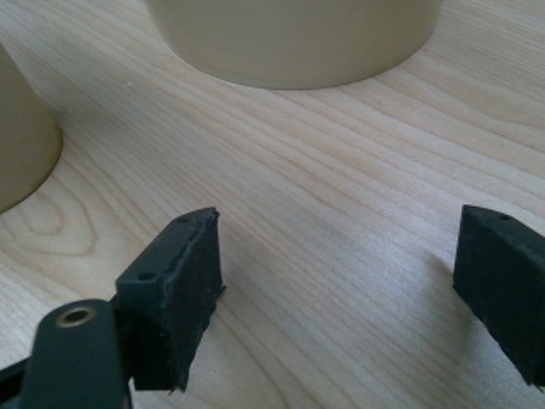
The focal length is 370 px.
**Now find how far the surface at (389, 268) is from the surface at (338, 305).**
1.9cm

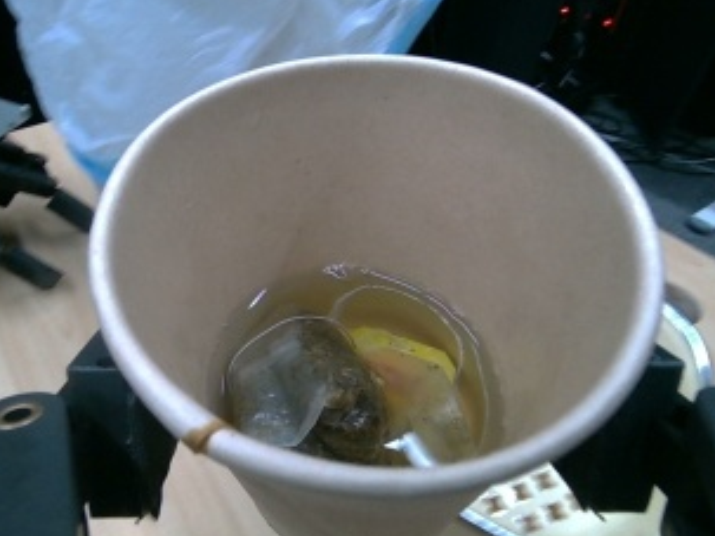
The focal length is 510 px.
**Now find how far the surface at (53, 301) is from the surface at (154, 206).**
34.9cm

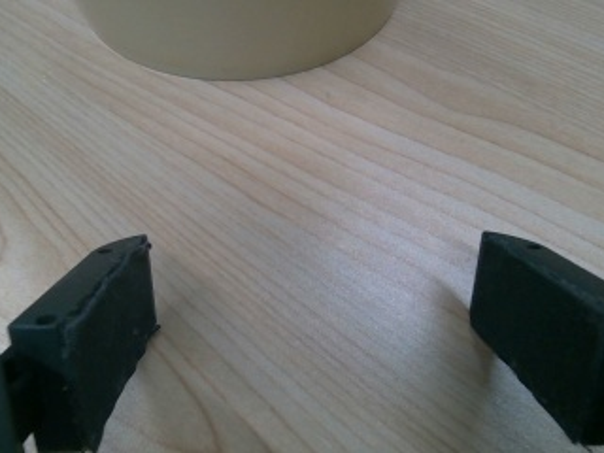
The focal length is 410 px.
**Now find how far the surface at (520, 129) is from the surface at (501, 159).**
1.5cm

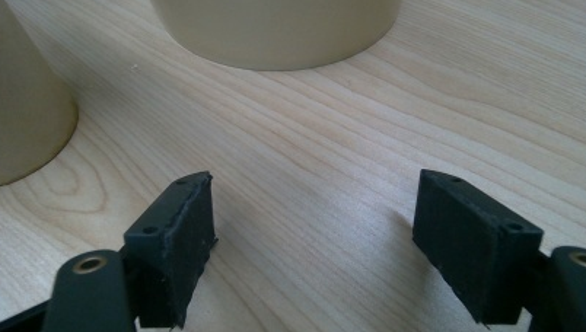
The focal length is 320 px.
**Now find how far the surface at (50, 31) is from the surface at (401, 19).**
17.8cm

